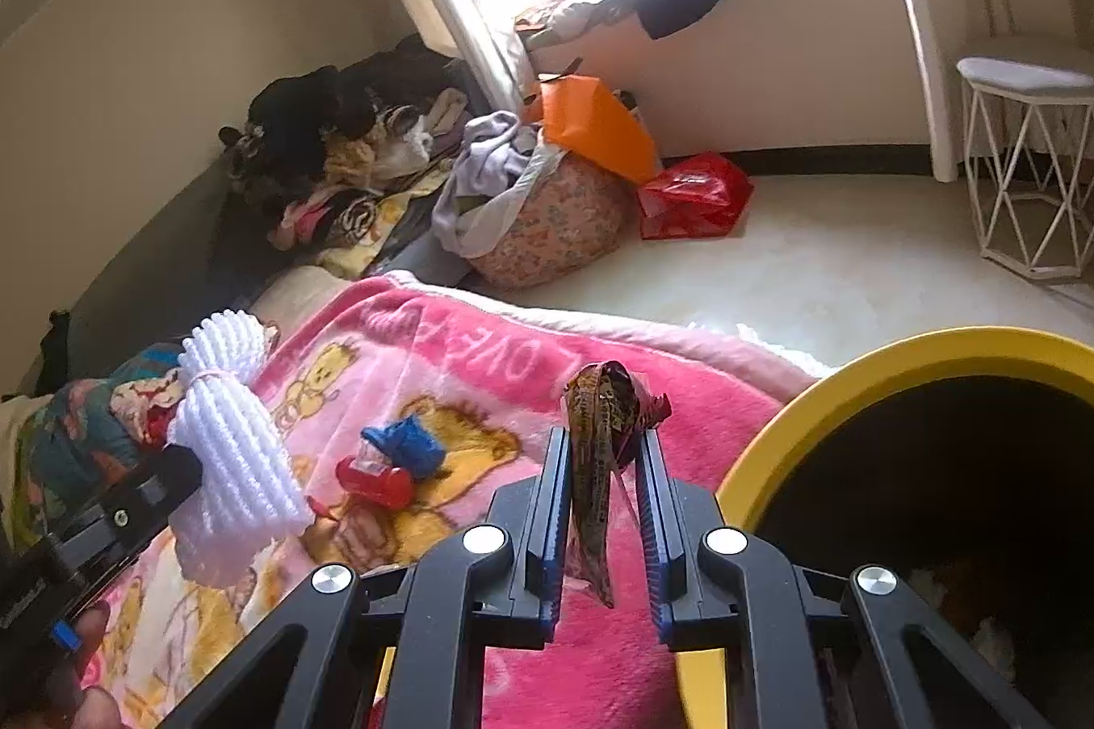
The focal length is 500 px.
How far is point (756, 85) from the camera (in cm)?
128.8
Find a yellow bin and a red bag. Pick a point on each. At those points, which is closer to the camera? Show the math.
Yellow bin: at (971, 349), depth ≈ 21.3 cm
Red bag: at (693, 196), depth ≈ 138.8 cm
Depths: 21.3 < 138.8
Answer: yellow bin
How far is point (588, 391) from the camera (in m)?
0.11
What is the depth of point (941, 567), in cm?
27.3
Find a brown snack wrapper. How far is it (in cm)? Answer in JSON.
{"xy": [604, 430], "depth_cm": 10.8}
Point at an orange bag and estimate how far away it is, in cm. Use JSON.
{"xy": [600, 123], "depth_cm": 140.5}
